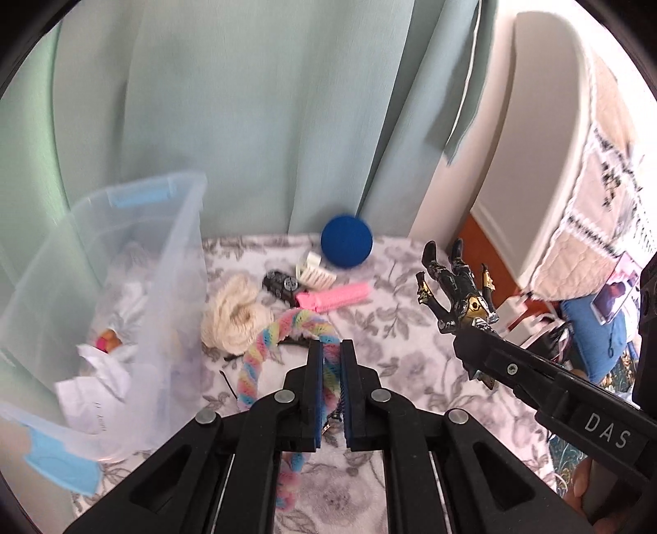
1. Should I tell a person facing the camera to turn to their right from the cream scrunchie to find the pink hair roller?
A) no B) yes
A
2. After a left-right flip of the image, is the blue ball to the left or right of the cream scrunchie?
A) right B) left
B
